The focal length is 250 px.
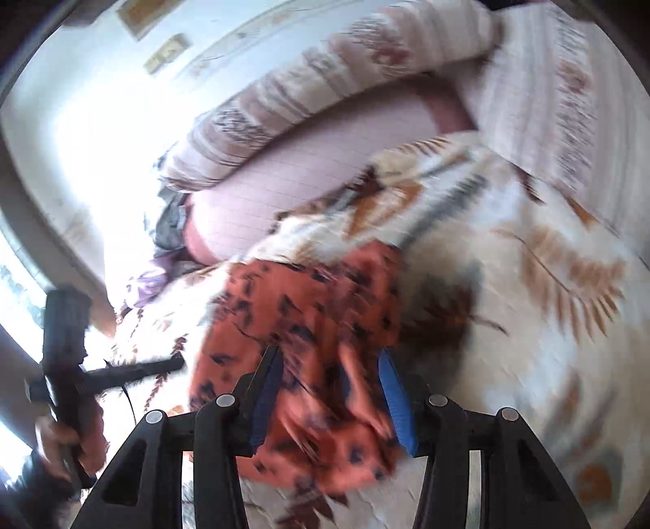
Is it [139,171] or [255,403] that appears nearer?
[255,403]

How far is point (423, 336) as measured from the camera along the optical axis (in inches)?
9.01

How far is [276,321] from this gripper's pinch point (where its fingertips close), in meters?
0.144

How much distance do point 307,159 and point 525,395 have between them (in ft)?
1.764

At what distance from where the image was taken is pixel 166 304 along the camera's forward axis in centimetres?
60.4

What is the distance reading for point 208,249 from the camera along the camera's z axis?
0.617 m

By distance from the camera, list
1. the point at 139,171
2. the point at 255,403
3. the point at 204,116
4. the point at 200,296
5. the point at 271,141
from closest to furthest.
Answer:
the point at 255,403 → the point at 204,116 → the point at 271,141 → the point at 200,296 → the point at 139,171

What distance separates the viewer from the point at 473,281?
0.230 m

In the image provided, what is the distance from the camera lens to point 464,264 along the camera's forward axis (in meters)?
0.249

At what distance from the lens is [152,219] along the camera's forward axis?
0.610 metres

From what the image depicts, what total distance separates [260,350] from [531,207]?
38.0cm

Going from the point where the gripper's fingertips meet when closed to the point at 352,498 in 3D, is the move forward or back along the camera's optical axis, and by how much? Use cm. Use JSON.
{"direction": "forward", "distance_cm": 2.3}

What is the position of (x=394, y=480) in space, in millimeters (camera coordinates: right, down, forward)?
(53, 153, 152)

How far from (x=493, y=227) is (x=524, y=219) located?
0.155ft

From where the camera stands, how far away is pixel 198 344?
1.334 feet

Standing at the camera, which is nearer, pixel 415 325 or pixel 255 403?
pixel 255 403

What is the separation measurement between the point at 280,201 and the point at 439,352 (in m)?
0.458

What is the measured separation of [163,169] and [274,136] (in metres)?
0.281

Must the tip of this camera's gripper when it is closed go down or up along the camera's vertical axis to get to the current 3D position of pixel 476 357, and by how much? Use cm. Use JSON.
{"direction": "down", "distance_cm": 2.4}

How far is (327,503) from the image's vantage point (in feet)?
0.510

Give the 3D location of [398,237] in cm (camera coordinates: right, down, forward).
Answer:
(10.1, -7.4, 34.4)

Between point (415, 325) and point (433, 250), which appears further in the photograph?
point (433, 250)

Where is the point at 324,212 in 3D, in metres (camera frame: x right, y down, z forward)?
(-0.006, -0.150, 0.480)

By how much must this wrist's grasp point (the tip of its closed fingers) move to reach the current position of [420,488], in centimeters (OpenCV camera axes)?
(7.1, 11.7, 0.9)

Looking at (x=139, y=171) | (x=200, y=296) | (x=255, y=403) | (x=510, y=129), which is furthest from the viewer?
(x=139, y=171)

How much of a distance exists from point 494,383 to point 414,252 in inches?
7.50

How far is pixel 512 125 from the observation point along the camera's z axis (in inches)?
10.29
